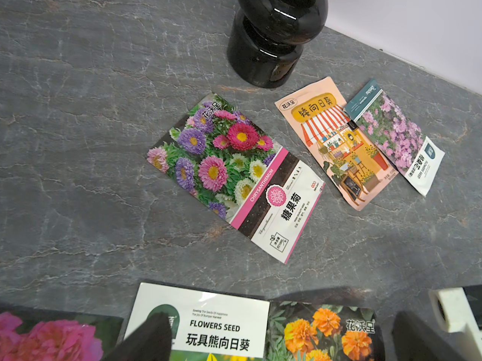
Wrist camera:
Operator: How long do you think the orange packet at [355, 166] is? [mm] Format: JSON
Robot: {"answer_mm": 173}
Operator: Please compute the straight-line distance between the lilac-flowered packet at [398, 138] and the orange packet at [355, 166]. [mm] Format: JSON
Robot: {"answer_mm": 110}
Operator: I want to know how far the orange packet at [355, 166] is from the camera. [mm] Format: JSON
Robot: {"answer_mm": 346}
